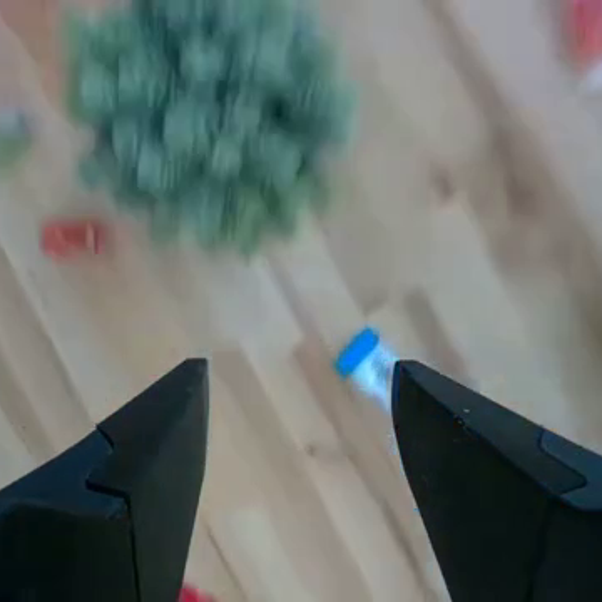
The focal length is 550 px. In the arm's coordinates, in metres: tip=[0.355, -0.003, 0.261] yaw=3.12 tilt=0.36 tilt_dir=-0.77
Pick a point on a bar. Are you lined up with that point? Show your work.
Bar: pixel (363, 362)
Where the gripper would land: (382, 280)
Offset right in the picture ≈ -0.011 m
Offset up in the picture ≈ -0.054 m
Picture right, in the arm's axes = (cos(yaw), sin(yaw)) = (cos(3.12), sin(3.12)) = (-1.000, 0.022)
Picture up, in the arm's axes = (-sin(yaw), cos(yaw)) = (-0.022, -1.000)
Move = offset right · picture right + offset up · picture up = -0.011 · (-1.000, 0.022) + (-0.054) · (-0.022, -1.000) = (0.012, 0.054) m
Goal = tip + move = (0.355, -0.003) + (0.012, 0.054) = (0.367, 0.051) m
Length of the move = √(0.012² + 0.054²) = 0.055 m
Lined up (within 0.02 m)? 0.055 ≥ 0.02, so no
